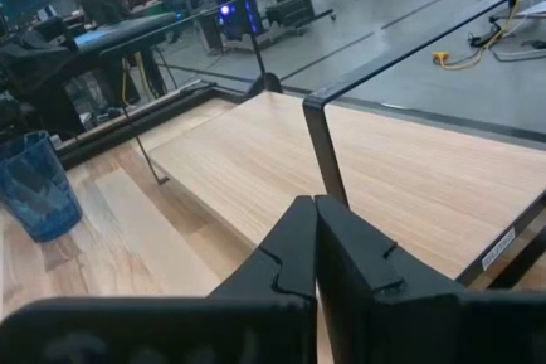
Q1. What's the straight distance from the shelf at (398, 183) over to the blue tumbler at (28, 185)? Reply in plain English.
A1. My estimate is 401 mm.

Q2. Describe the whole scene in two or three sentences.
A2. A dark gripper points toward a wooden board held in a black metal frame, which rests on a wooden tabletop. A translucent blue cup stands on the tabletop at the left. Behind the table is a grey floor with cables, a wheeled base and other equipment.

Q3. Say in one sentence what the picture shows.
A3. The picture shows a black gripper in front of a light wooden board with a black metal frame on a wooden table, with a blue cup to the left and a cluttered workspace behind.

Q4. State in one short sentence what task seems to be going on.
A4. The gripper is near a wooden shelf-like board and a blue cup, but the exact task isn't clear.

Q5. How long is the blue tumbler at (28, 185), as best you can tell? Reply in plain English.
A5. I make the blue tumbler at (28, 185) about 132 mm.

